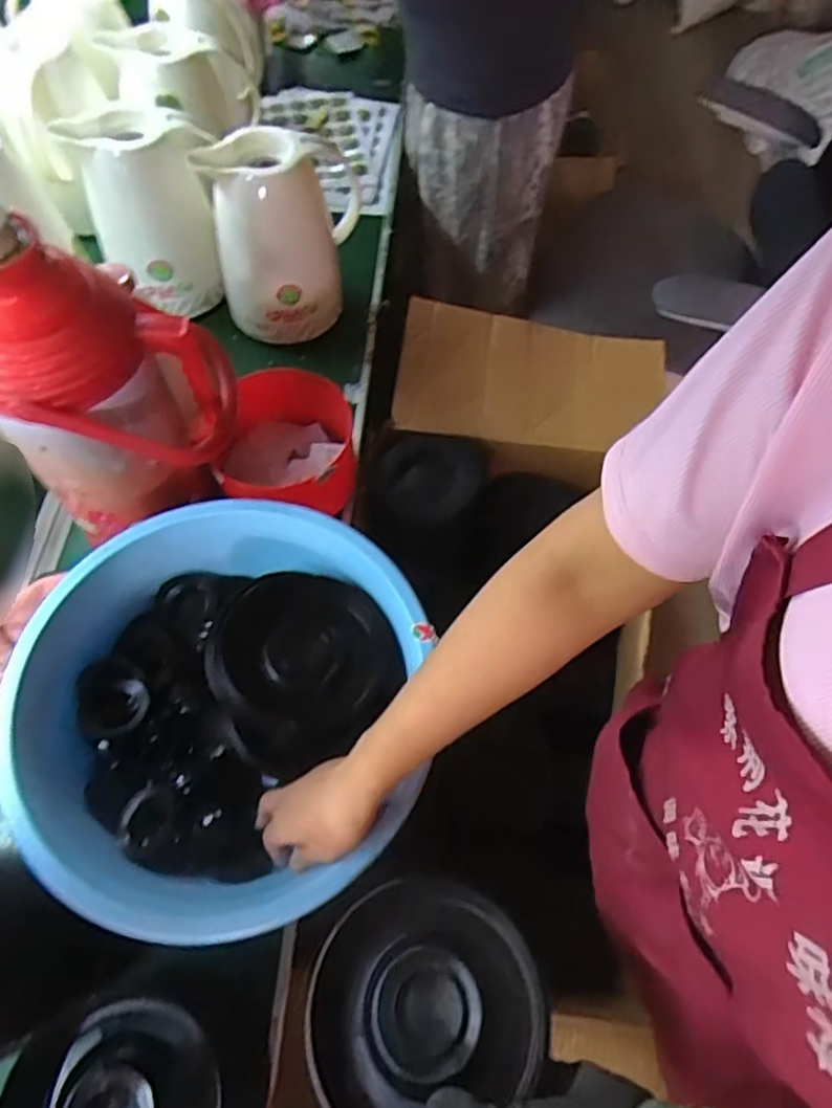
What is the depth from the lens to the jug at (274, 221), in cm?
86.4
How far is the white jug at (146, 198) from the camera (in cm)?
87.8
